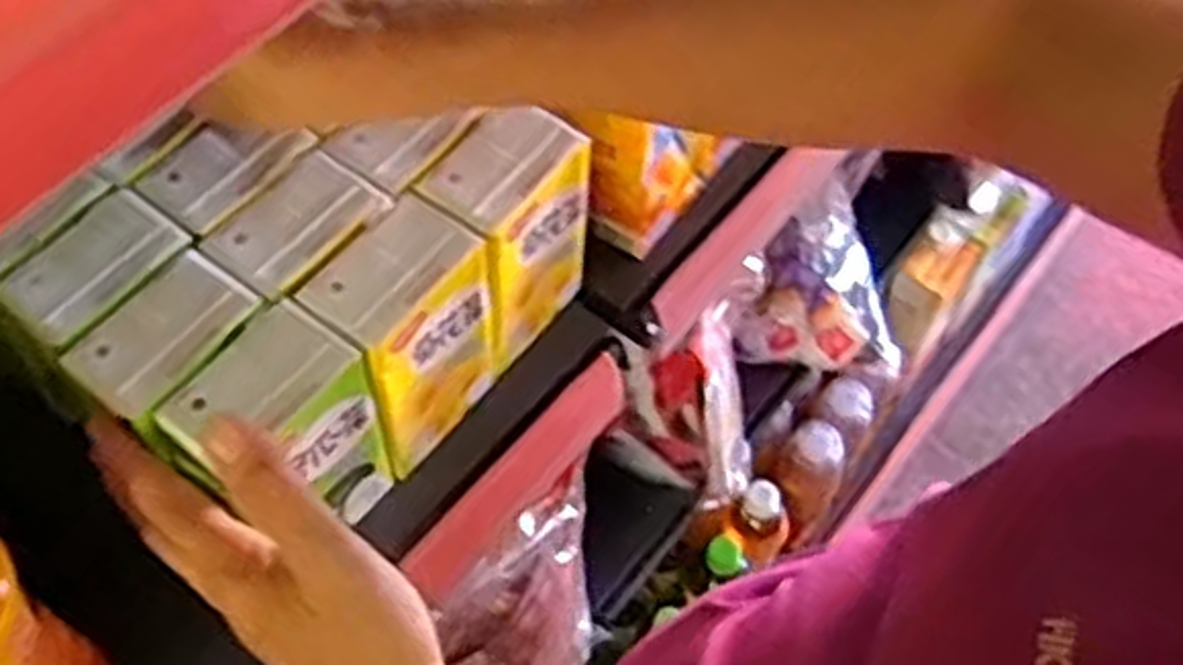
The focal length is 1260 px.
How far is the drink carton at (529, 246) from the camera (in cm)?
53.9
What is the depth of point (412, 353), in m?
0.491
